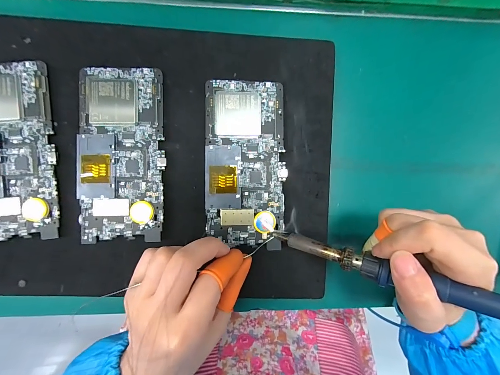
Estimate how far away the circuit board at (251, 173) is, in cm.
22.4
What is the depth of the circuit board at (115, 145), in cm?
21.5
